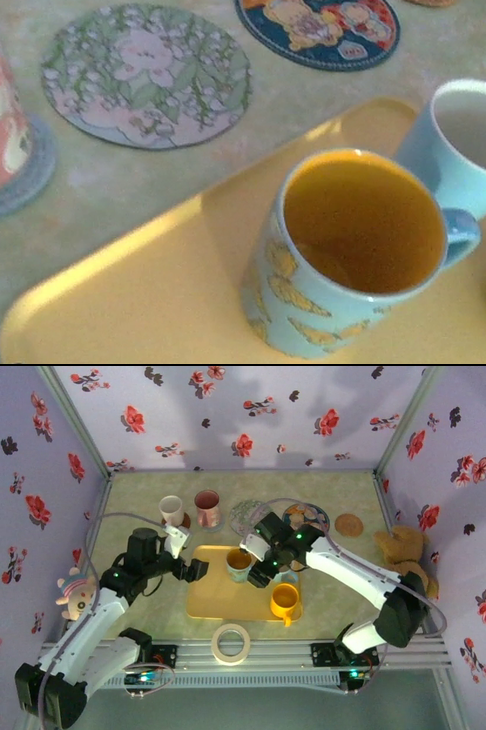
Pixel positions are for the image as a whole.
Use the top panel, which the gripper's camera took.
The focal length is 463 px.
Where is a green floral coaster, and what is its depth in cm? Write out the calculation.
Pixel: (148, 73)
Edges: (42, 66), (252, 86)
Apparent span = sqrt((252 - 42)^2 + (86 - 66)^2) = 211 px
Real span: about 17.9 cm
Depth = focal length * real span / apparent span = 463 * 17.9 / 211 = 39.3 cm
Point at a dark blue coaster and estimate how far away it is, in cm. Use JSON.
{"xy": [317, 14], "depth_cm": 48.9}
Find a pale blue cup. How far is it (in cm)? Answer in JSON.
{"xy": [425, 152], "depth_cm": 29.3}
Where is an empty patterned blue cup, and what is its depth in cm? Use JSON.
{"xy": [358, 252], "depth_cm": 30.1}
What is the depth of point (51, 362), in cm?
26.7
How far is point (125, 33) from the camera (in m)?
0.424
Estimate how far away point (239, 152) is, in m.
0.379
